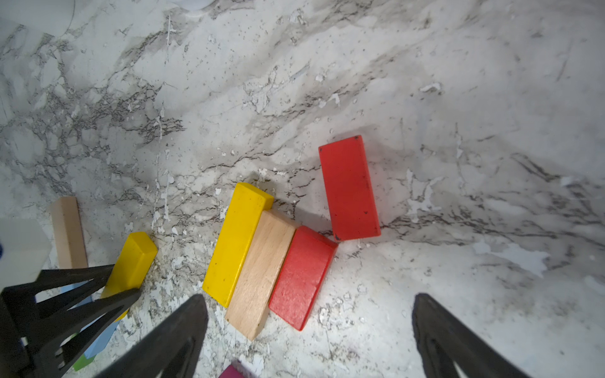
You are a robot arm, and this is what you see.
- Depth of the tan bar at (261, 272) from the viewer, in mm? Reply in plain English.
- It's roughly 160 mm from the lens.
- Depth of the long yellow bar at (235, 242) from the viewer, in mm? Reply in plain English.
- It's roughly 168 mm from the lens.
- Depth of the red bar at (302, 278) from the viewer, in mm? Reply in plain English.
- It's roughly 149 mm from the lens.
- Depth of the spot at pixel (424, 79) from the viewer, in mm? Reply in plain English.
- It's roughly 135 mm from the lens.
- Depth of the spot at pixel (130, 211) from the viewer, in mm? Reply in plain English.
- It's roughly 237 mm from the lens.
